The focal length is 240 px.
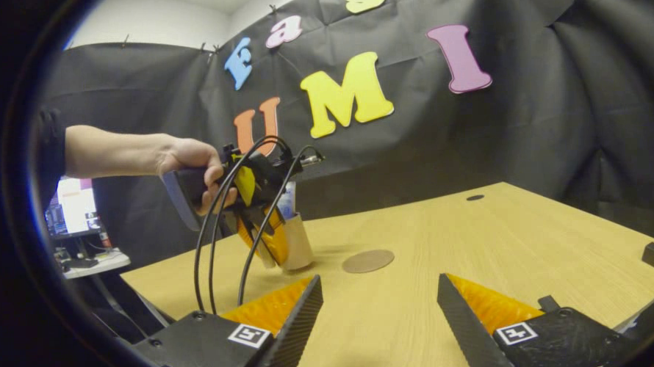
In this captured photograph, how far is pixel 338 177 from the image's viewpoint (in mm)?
880

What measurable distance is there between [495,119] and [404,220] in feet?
1.525

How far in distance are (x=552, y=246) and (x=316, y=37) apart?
1.205 meters

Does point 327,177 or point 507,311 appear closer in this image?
point 507,311

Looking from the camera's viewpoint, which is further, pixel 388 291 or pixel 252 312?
pixel 388 291

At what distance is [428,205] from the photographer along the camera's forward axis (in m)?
0.642

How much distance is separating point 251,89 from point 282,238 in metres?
1.072

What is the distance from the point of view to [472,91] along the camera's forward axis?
582 millimetres

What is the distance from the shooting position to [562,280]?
11.6 centimetres

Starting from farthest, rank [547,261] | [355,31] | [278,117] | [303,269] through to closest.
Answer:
[278,117], [355,31], [303,269], [547,261]

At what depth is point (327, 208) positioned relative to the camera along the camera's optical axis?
0.919 meters

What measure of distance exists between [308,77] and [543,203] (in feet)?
3.241

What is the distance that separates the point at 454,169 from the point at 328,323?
65.1 cm

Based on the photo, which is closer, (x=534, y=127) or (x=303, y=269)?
(x=303, y=269)

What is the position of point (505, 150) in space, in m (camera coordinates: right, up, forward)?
(0.544, 0.114, 0.569)

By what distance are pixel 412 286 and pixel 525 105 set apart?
707 millimetres

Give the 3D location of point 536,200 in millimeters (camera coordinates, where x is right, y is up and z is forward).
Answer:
(419, -47, 338)

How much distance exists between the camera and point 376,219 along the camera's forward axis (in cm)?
64.9

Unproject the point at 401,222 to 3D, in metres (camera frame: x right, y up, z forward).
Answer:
(0.176, -0.109, 0.538)

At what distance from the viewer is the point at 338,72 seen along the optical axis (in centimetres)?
85.0

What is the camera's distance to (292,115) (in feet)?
3.215

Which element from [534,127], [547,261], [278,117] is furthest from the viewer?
[278,117]

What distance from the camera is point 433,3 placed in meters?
0.602
